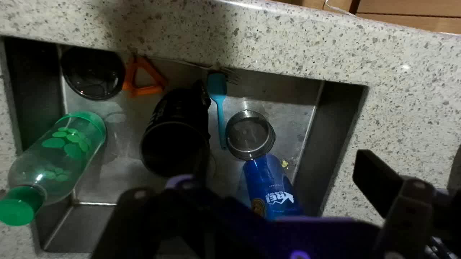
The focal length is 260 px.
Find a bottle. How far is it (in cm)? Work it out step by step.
Pixel: (47, 168)
Edges: (30, 147), (71, 191)
Size in pixels = √((71 − 30)² + (191 − 147)²) = 60 px
Actual size ≈ 8.5 cm
Depth = focal length × actual size ÷ size in pixels = 260 × 8.5 ÷ 60 = 36.8 cm
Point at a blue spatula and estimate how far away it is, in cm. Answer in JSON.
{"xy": [216, 85], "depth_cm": 52.7}
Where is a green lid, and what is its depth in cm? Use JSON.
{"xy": [21, 202], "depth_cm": 31.3}
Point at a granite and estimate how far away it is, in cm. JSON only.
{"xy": [272, 37], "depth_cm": 36.5}
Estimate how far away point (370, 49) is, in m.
0.390
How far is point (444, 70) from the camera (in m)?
0.417
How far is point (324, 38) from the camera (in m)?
0.375
